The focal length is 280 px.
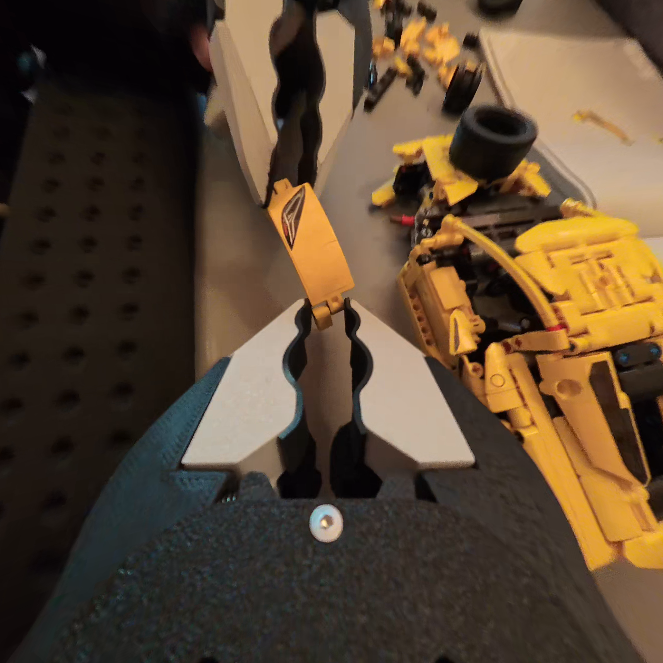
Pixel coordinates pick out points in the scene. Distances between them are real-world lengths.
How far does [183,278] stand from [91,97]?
0.485ft

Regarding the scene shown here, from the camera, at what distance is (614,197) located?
20.6cm

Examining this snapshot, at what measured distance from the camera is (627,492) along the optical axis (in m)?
0.11

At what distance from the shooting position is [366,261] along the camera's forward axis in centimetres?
19.5

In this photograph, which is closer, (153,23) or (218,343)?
(218,343)

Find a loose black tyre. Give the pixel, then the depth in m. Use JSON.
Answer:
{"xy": [493, 147], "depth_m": 0.154}

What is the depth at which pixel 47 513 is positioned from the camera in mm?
116

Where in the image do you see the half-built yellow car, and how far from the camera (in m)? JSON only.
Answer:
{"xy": [538, 340], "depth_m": 0.123}

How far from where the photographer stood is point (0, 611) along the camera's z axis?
0.347ft

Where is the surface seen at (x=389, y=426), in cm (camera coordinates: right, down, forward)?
(1.5, 2.4, 7.1)

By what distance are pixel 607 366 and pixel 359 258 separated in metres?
0.14

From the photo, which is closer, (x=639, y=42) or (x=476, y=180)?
(x=476, y=180)

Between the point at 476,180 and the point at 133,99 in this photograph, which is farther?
the point at 133,99

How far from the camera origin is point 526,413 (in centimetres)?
12.4

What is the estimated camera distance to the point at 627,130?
0.847 ft

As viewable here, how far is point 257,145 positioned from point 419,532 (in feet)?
0.47

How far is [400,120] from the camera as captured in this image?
0.24 meters

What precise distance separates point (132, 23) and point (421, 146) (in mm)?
215

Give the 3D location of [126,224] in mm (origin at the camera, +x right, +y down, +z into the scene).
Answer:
(-120, -62, 163)
